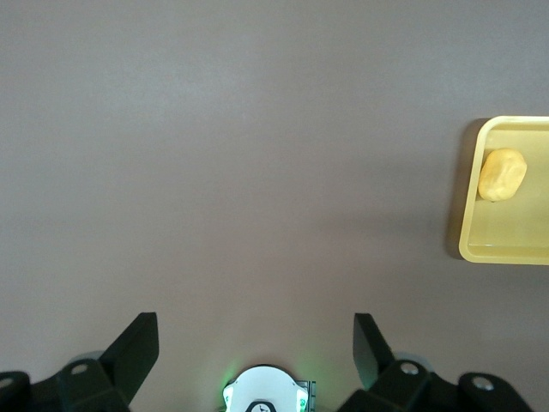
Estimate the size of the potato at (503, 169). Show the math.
Real size ≈ 9.0 cm
Edge pixels: (491, 201), (512, 148)
Apparent size = √((512 − 491)² + (201 − 148)²) = 57 px
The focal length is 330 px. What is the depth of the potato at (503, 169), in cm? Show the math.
Depth = focal length × real size ÷ apparent size = 330 × 9.0 ÷ 57 = 52.1 cm
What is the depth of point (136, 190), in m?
0.612
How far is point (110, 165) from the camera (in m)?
0.603
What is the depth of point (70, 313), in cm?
69.2
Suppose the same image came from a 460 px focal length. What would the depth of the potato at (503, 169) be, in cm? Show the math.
Depth = focal length × real size ÷ apparent size = 460 × 9.0 ÷ 57 = 72.6 cm
